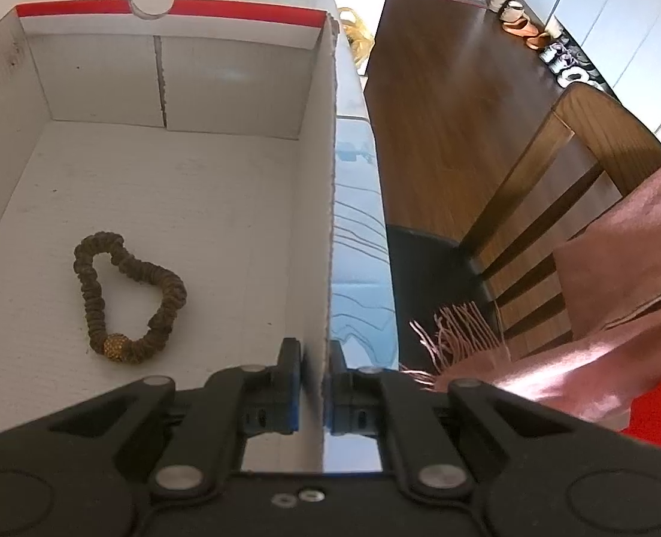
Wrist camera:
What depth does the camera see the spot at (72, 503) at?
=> 5 centimeters
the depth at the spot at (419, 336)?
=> 62 centimeters
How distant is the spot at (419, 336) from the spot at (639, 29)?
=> 185 centimeters
